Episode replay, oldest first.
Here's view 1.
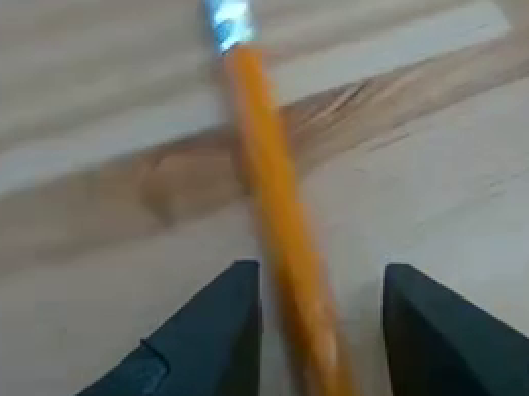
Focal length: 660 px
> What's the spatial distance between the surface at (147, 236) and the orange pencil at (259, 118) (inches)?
1.0 inches
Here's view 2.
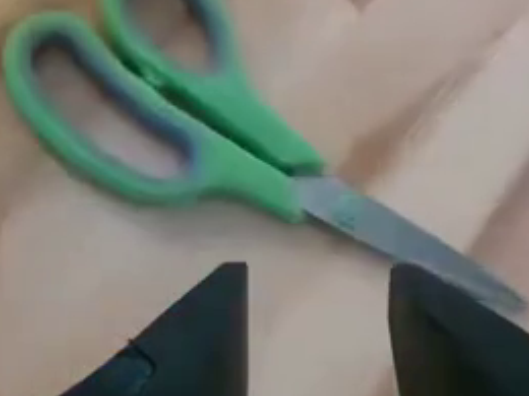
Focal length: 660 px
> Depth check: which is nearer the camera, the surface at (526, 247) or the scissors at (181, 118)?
the scissors at (181, 118)
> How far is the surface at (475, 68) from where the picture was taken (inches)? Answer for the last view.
10.3 inches
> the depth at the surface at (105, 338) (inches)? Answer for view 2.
7.5 inches
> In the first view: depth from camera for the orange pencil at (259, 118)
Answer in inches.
3.9 inches
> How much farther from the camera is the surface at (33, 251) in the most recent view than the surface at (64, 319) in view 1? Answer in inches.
3.8 inches
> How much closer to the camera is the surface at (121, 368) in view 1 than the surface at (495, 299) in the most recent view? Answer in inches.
6.8 inches
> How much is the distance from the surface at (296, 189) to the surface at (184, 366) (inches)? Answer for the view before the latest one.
1.5 inches
